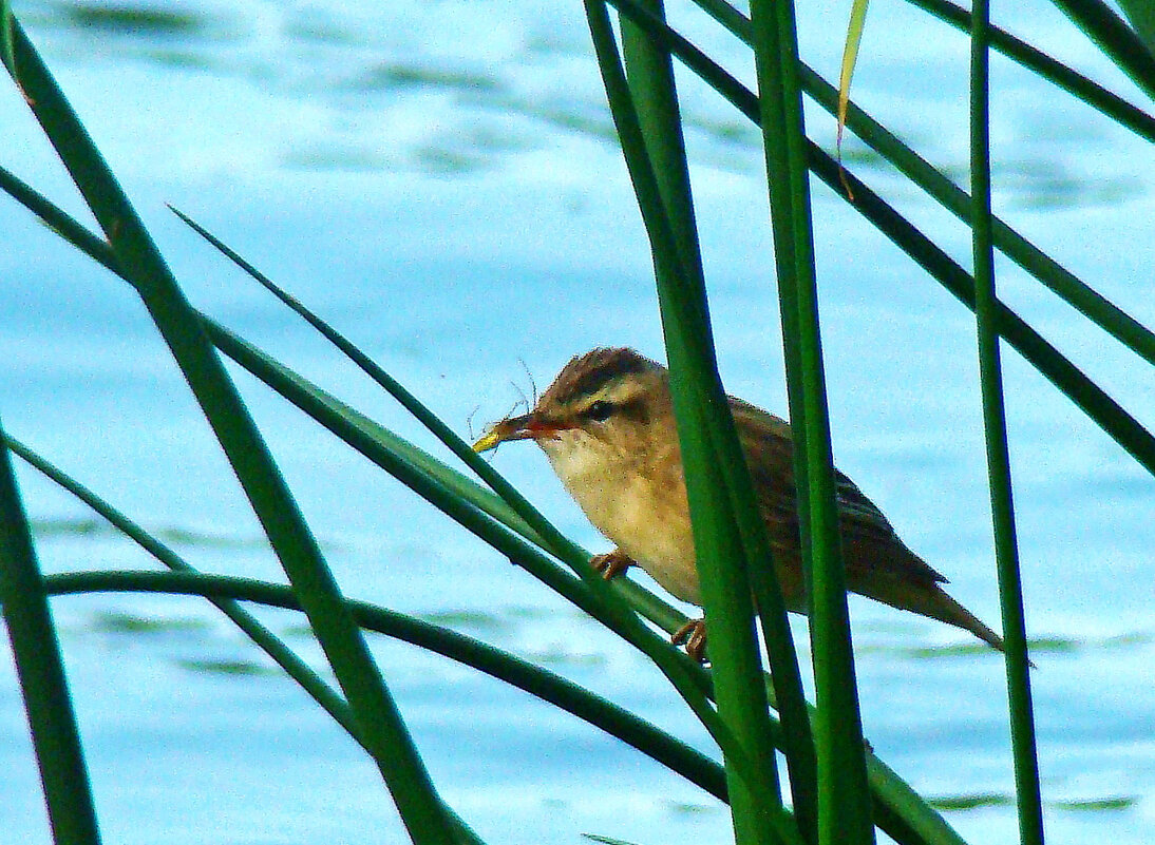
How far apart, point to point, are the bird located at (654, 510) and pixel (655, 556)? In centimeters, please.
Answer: Around 1.2 centimeters, point to point.
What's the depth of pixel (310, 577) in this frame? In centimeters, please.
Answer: Approximately 32.7 centimeters.
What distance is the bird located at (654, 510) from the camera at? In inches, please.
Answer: Maybe 22.1 inches.
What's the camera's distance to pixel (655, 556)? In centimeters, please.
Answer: I'd say 55.4 centimeters.
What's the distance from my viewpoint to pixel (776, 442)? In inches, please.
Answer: Depth: 24.4 inches.
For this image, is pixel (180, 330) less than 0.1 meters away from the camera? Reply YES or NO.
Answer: NO
